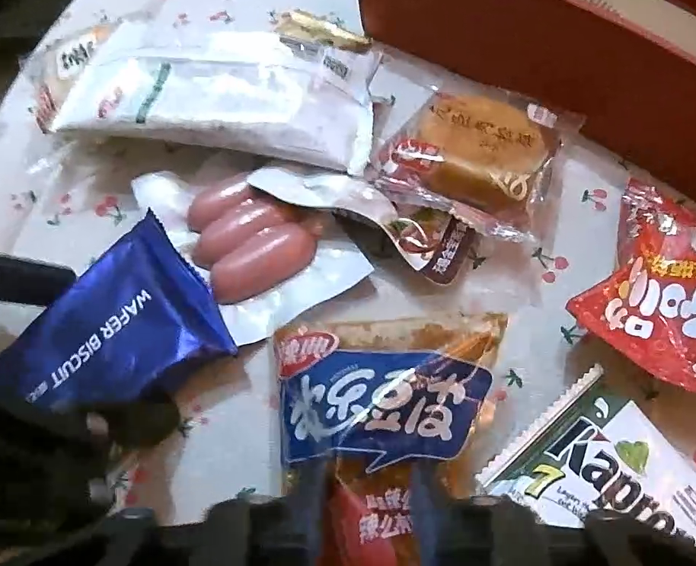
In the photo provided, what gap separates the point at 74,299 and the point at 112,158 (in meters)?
0.092

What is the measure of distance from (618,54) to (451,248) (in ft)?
0.356

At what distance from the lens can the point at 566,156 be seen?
24.2 cm

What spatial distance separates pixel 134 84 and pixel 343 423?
177 millimetres

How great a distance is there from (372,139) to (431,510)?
0.165 meters

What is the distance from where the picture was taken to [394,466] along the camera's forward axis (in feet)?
0.433

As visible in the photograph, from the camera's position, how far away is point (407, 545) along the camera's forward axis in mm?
122

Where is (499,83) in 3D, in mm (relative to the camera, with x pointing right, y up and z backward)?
(73, 99, -259)

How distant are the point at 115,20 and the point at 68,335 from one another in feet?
0.760

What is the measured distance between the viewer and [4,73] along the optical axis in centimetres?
81.9

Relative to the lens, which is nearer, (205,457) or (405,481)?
(405,481)

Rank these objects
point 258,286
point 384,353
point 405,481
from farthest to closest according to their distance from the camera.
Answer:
point 258,286 → point 384,353 → point 405,481

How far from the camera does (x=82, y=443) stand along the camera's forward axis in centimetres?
13.4

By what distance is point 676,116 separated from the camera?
201mm

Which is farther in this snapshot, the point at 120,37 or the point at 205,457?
the point at 120,37

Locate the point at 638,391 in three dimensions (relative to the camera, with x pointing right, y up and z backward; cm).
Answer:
(10.7, -3.8, -18.6)

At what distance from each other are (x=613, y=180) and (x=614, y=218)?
0.070 ft

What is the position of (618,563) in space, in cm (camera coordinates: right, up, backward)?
(3.9, -3.9, -6.7)

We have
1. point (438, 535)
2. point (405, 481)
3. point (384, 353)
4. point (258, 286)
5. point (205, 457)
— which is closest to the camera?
point (438, 535)

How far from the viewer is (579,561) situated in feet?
0.256

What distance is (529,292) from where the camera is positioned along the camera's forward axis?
21.0 cm

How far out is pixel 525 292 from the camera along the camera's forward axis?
8.27 inches

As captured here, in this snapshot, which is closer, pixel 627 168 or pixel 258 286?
pixel 258 286
